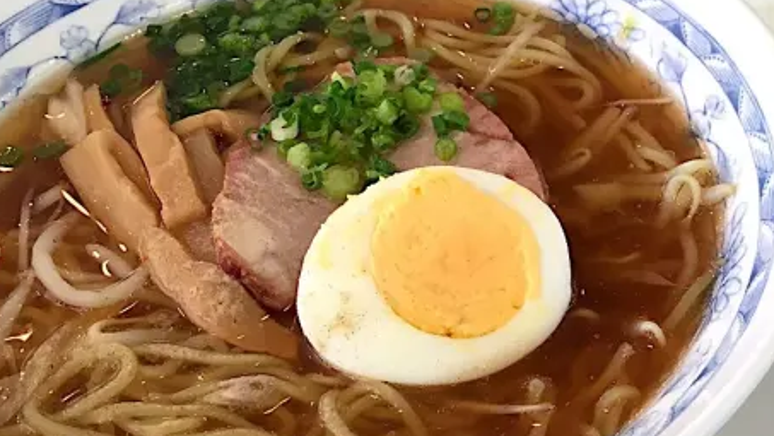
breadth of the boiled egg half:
1.7 inches
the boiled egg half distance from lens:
12.9 inches
